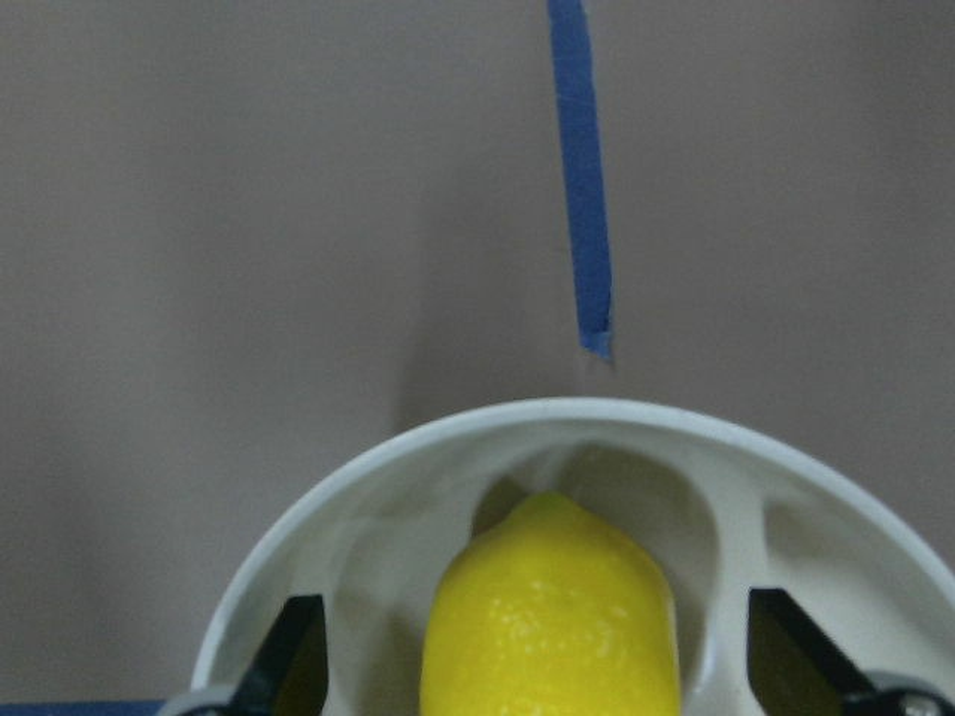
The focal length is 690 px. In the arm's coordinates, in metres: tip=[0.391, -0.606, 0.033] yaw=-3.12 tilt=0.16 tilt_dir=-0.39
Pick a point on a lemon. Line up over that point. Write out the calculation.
Lemon: at (552, 618)
Spot straight below the gripper: (531, 607)
Gap right in the picture ≈ 0.006 m
Gap up in the picture ≈ 0.008 m
Picture right, in the arm's axes = (cos(yaw), sin(yaw)) = (cos(-3.12), sin(-3.12)) = (-1.000, -0.022)
Picture up, in the arm's axes = (-sin(yaw), cos(yaw)) = (0.022, -1.000)
Move = gap right × picture right + gap up × picture up = 0.006 × (-1.000, -0.022) + 0.008 × (0.022, -1.000) = (-0.006, -0.008) m
Target = tip + move = (0.391, -0.606) + (-0.006, -0.008) = (0.385, -0.614) m
Length of the move = √((-0.006)² + (-0.008)²) = 0.010 m
Lined up before the move (within 0.02 m)? 0.010 < 0.02, so yes
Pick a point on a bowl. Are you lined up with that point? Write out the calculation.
Bowl: at (734, 510)
Spot straight below the gripper: (531, 607)
Gap right in the picture ≈ 0.052 m
Gap up in the picture ≈ 0.014 m
Picture right, in the arm's axes = (cos(yaw), sin(yaw)) = (cos(-3.12), sin(-3.12)) = (-1.000, -0.022)
Picture up, in the arm's axes = (-sin(yaw), cos(yaw)) = (0.022, -1.000)
Move = gap right × picture right + gap up × picture up = 0.052 × (-1.000, -0.022) + 0.014 × (0.022, -1.000) = (-0.052, -0.015) m
Target = tip + move = (0.391, -0.606) + (-0.052, -0.015) = (0.339, -0.621) m
Length of the move = √((-0.052)² + (-0.015)²) = 0.054 m
Lined up (within 0.02 m)? 0.054 ≥ 0.02, so no
